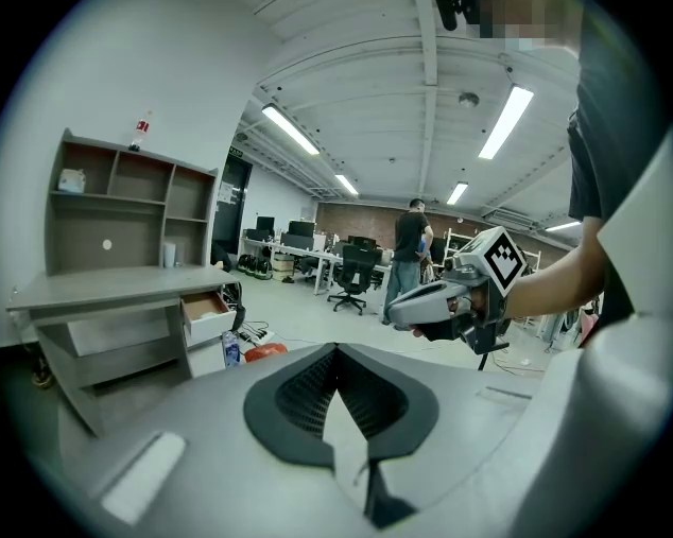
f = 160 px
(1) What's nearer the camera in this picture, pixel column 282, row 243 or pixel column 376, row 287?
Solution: Pixel column 282, row 243
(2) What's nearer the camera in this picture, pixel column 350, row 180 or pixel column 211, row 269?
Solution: Pixel column 211, row 269
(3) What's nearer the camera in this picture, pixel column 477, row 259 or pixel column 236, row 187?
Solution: Pixel column 477, row 259
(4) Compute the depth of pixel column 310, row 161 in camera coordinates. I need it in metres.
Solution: 3.45 m
